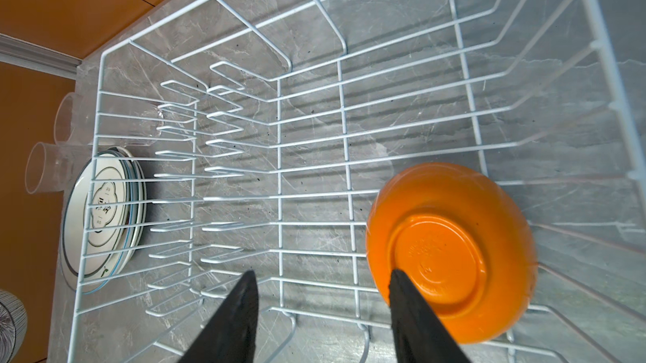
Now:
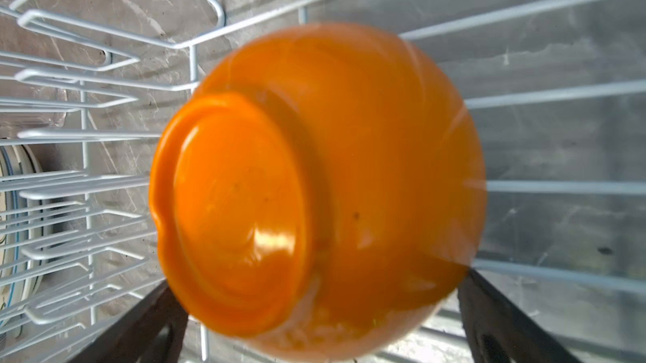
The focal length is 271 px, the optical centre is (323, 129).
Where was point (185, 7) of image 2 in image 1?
[269, 66]
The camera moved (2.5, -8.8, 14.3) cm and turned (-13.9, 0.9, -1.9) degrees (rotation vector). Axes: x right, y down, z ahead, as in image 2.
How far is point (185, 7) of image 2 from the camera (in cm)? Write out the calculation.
Same point in image 1: (269, 66)
Lens distortion: small, but non-square pixels can throw off triangulation
Depth ≈ 20.1 cm
